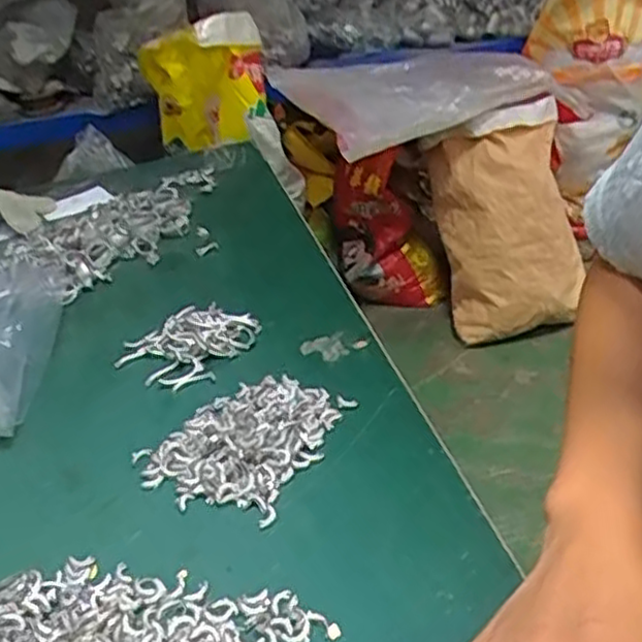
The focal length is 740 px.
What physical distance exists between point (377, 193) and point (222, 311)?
1216 mm

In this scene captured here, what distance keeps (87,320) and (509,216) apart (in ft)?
4.06

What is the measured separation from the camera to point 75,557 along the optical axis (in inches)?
14.77

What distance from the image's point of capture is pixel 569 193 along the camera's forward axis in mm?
1950

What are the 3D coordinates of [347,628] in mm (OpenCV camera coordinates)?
(12, 136, 324)

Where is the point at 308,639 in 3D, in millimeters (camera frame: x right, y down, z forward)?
(-6, 140, 321)

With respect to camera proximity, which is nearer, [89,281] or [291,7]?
[89,281]

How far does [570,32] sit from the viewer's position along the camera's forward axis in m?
1.80

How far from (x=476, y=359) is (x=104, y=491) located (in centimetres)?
138.8

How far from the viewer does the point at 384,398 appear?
1.496 feet

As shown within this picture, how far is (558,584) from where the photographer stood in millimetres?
276

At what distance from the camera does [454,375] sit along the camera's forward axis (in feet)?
5.53

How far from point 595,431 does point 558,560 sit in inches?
2.95

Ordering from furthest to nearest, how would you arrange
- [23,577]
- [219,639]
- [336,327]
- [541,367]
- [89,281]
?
[541,367] > [89,281] > [336,327] > [23,577] > [219,639]

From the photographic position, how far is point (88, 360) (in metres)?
0.53

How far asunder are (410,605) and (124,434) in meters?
0.21

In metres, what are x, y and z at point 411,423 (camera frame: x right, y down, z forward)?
(0.053, 0.061, 0.434)

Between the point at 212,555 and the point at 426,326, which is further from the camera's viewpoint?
the point at 426,326

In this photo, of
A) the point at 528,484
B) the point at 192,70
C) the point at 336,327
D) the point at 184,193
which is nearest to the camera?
the point at 336,327

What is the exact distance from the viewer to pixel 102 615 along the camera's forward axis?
34.0 cm

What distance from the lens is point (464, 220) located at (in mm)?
1729

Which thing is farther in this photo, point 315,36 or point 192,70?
point 315,36

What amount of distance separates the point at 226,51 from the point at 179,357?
3.871 ft
